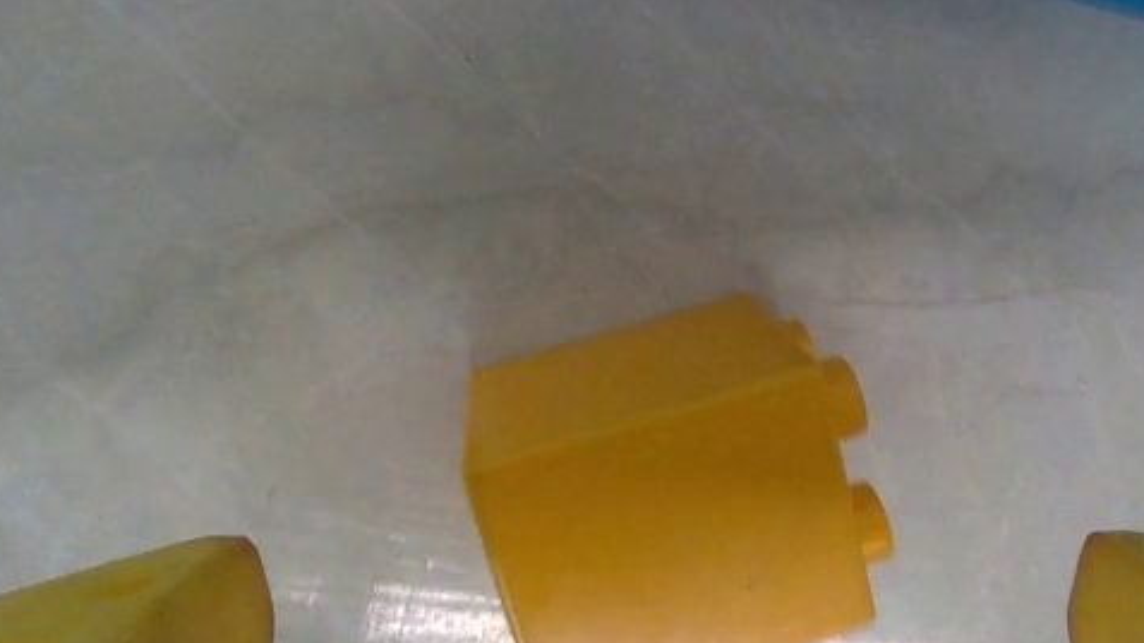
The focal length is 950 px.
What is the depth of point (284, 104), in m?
0.113
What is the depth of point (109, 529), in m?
0.119
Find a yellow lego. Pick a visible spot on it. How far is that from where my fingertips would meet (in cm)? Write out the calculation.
Where the fingertips would meet: pixel (668, 587), depth ≈ 9.3 cm
Yellow lego: pixel (667, 507), depth ≈ 9.8 cm
Forward = object depth − fingertip depth = 9.8 − 9.3 = 0.5 cm
Right of the fingertips ≈ 0.0 cm
Down from the fingertips ≈ -0.7 cm
Distance = √(forward² + right² + down²) = √(0.5² + 0.0² + (-0.7)²) = 0.9 cm
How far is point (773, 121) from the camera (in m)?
0.124
